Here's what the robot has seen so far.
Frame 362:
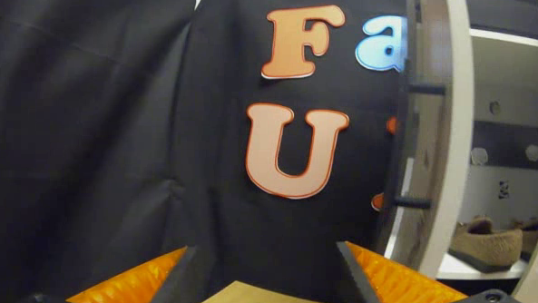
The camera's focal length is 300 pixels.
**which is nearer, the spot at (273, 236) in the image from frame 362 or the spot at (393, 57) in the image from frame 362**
The spot at (393, 57) in the image from frame 362, by the look of it.

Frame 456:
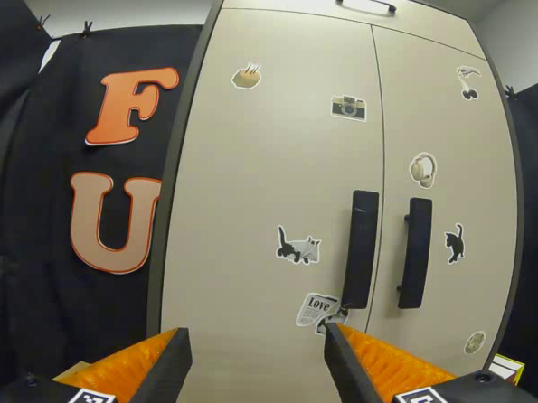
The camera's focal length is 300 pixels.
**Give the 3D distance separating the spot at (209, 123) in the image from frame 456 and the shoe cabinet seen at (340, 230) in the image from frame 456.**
I get 25 cm.

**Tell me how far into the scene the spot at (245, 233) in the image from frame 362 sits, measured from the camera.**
Around 112 cm.

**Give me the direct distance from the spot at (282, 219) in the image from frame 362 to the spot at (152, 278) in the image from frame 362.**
They're about 98 cm apart.

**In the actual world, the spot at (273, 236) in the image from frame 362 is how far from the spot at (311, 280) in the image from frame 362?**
Close to 25 cm.

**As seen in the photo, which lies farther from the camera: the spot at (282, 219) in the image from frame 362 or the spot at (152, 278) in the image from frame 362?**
Looks like the spot at (282, 219) in the image from frame 362.

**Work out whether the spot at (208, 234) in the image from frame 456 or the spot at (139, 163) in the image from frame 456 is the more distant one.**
The spot at (139, 163) in the image from frame 456, by depth.

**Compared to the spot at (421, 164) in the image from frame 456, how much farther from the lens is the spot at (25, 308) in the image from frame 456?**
Something like 41 cm.

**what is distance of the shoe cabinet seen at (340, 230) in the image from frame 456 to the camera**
It's 37 cm away.

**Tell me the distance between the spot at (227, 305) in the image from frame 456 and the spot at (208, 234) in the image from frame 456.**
11 cm or so.

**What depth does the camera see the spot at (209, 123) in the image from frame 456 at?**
39 cm.

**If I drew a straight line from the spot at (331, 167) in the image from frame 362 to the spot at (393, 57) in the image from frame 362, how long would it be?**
My estimate is 49 cm.

